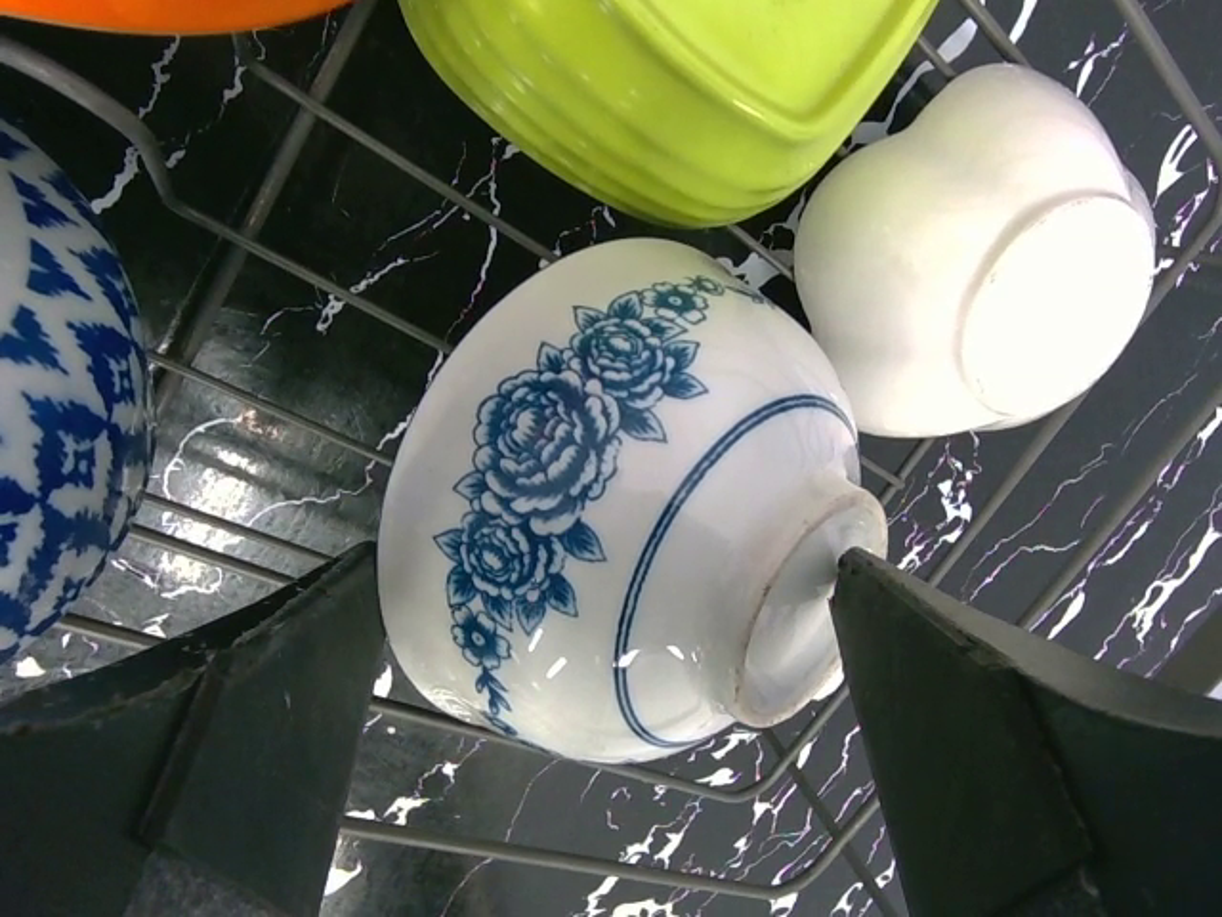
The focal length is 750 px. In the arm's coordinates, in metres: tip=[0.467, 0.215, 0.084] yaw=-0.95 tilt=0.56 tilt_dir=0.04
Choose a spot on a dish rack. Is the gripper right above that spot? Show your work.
Dish rack: pixel (753, 243)
Going straight down, the gripper lands at: (609, 564)
Offset right in the picture: about 0.065 m
Offset up in the picture: about 0.050 m
Picture right, in the arm's axes = (cos(yaw), sin(yaw)) = (cos(-0.95), sin(-0.95)) = (0.582, -0.813)
Picture up, in the arm's axes = (-sin(yaw), cos(yaw)) = (0.813, 0.582)
Move = offset right * picture right + offset up * picture up = 0.065 * (0.582, -0.813) + 0.050 * (0.813, 0.582) = (0.078, -0.024) m
New position = tip + move = (0.467, 0.215) + (0.078, -0.024) = (0.545, 0.191) m
Length of the move = sqrt(0.078^2 + (-0.024)^2) = 0.082 m
Lined up (within 0.02 m)? 0.082 >= 0.02, so no
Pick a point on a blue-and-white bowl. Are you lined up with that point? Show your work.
Blue-and-white bowl: pixel (73, 367)
Going straight down, the gripper lands at: (609, 564)
Offset right in the picture: about -0.080 m
Offset up in the picture: about 0.050 m
Picture right, in the arm's axes = (cos(yaw), sin(yaw)) = (cos(-0.95), sin(-0.95)) = (0.582, -0.813)
Picture up, in the arm's axes = (-sin(yaw), cos(yaw)) = (0.813, 0.582)
Move = offset right * picture right + offset up * picture up = -0.080 * (0.582, -0.813) + 0.050 * (0.813, 0.582) = (-0.006, 0.094) m
New position = tip + move = (0.467, 0.215) + (-0.006, 0.094) = (0.461, 0.309) m
Length of the move = sqrt((-0.006)^2 + 0.094^2) = 0.094 m
Lined up (within 0.02 m)? 0.094 >= 0.02, so no
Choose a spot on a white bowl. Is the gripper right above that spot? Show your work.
White bowl: pixel (974, 256)
Going straight down, the gripper lands at: (609, 564)
Offset right in the picture: about 0.091 m
Offset up in the picture: about 0.053 m
Picture right, in the arm's axes = (cos(yaw), sin(yaw)) = (cos(-0.95), sin(-0.95)) = (0.582, -0.813)
Picture up, in the arm's axes = (-sin(yaw), cos(yaw)) = (0.813, 0.582)
Move = offset right * picture right + offset up * picture up = 0.091 * (0.582, -0.813) + 0.053 * (0.813, 0.582) = (0.096, -0.043) m
New position = tip + move = (0.467, 0.215) + (0.096, -0.043) = (0.563, 0.172) m
Length of the move = sqrt(0.096^2 + (-0.043)^2) = 0.105 m
Lined up (within 0.02 m)? 0.105 >= 0.02, so no
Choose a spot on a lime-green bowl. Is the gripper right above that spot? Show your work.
Lime-green bowl: pixel (684, 113)
Going straight down, the gripper lands at: (609, 564)
Offset right in the picture: about 0.016 m
Offset up in the picture: about 0.082 m
Picture right, in the arm's axes = (cos(yaw), sin(yaw)) = (cos(-0.95), sin(-0.95)) = (0.582, -0.813)
Picture up, in the arm's axes = (-sin(yaw), cos(yaw)) = (0.813, 0.582)
Move = offset right * picture right + offset up * picture up = 0.016 * (0.582, -0.813) + 0.082 * (0.813, 0.582) = (0.076, 0.035) m
New position = tip + move = (0.467, 0.215) + (0.076, 0.035) = (0.543, 0.250) m
Length of the move = sqrt(0.076^2 + 0.035^2) = 0.084 m
Lined up (within 0.02 m)? 0.084 >= 0.02, so no
